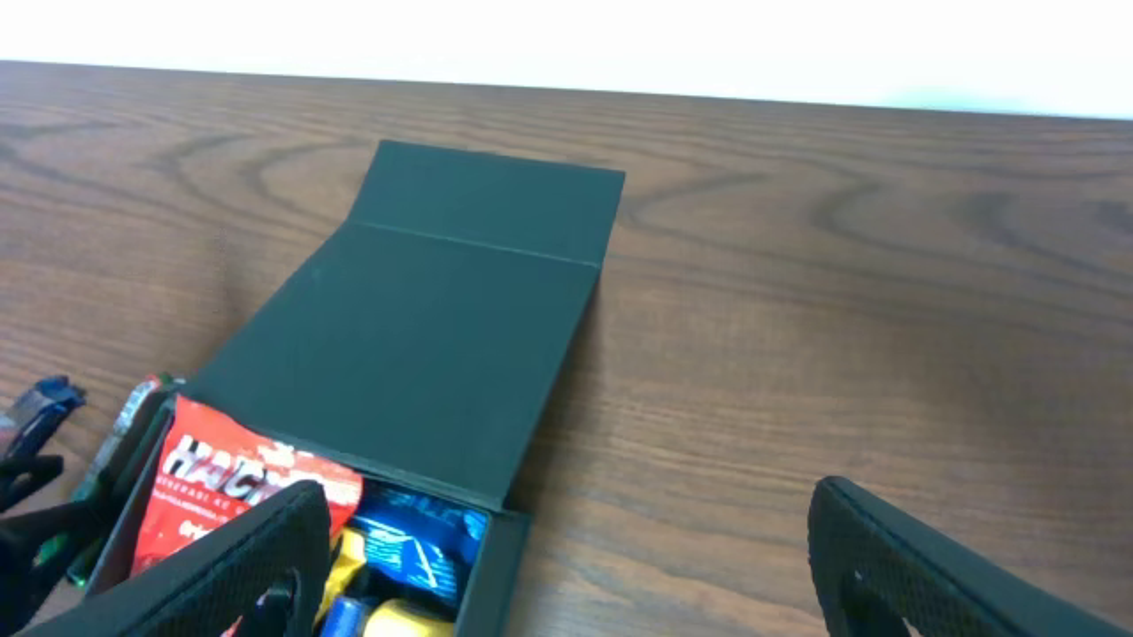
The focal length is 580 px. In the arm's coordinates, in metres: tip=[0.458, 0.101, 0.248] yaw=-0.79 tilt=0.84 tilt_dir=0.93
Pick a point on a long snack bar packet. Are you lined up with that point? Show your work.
Long snack bar packet: pixel (225, 466)
Where the gripper would land if lowered straight down: (635, 549)
Gap right in the picture ≈ -0.212 m
Gap up in the picture ≈ 0.039 m
Picture right, in the arm's axes = (cos(yaw), sin(yaw)) = (cos(-0.79), sin(-0.79)) = (0.704, -0.710)
Picture up, in the arm's axes = (-sin(yaw), cos(yaw)) = (0.710, 0.704)
Move = gap right × picture right + gap up × picture up = -0.212 × (0.704, -0.710) + 0.039 × (0.710, 0.704) = (-0.122, 0.178) m
New position = tip + move = (0.458, 0.101) + (-0.122, 0.178) = (0.336, 0.279) m
Distance to move = √((-0.122)² + 0.178²) = 0.216 m
Lined up (within 0.02 m)? 0.216 ≥ 0.02, so no
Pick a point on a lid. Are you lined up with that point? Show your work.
Lid: pixel (386, 368)
Where the gripper would land if lowered straight down: (635, 549)
Gap right in the picture ≈ -0.134 m
Gap up in the picture ≈ 0.095 m
Picture right, in the arm's axes = (cos(yaw), sin(yaw)) = (cos(-0.79), sin(-0.79)) = (0.704, -0.710)
Picture up, in the arm's axes = (-sin(yaw), cos(yaw)) = (0.710, 0.704)
Move = gap right × picture right + gap up × picture up = -0.134 × (0.704, -0.710) + 0.095 × (0.710, 0.704) = (-0.027, 0.162) m
New position = tip + move = (0.458, 0.101) + (-0.027, 0.162) = (0.431, 0.263) m
Distance to move = √((-0.027)² + 0.162²) = 0.164 m
Lined up (within 0.02 m)? 0.164 ≥ 0.02, so no
